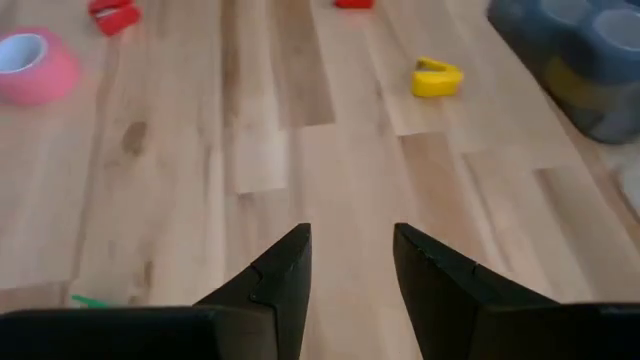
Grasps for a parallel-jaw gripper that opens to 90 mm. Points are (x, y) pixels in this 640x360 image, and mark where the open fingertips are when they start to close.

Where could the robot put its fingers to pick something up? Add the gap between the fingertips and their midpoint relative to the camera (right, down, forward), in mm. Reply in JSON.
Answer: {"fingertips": [[396, 76], [470, 90]], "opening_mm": 62, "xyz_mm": [88, -81, 270]}

